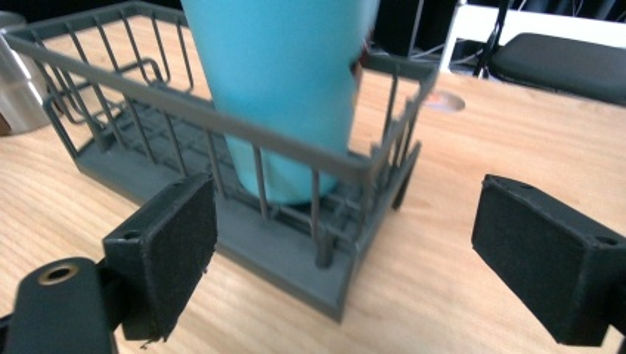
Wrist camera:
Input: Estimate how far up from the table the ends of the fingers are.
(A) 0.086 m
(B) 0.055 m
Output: A
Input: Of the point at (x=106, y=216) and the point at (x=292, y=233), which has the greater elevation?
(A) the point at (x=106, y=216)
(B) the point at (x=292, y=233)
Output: B
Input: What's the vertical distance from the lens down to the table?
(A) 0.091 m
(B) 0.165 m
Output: B
